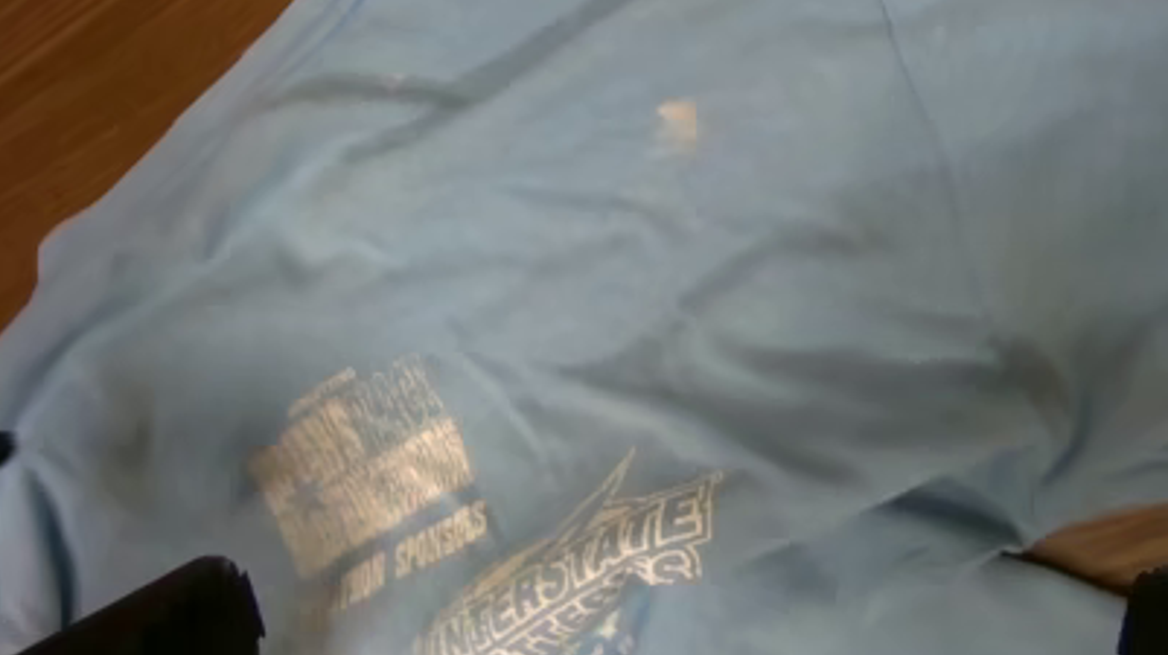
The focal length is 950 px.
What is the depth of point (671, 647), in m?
0.31
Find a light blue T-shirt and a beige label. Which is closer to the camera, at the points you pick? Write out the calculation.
Light blue T-shirt: at (680, 275), depth ~ 29.4 cm
Beige label: at (368, 458), depth ~ 33.6 cm
Compare the depths: 29.4 < 33.6
Closer: light blue T-shirt
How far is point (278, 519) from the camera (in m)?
0.35
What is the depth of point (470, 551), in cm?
32.5
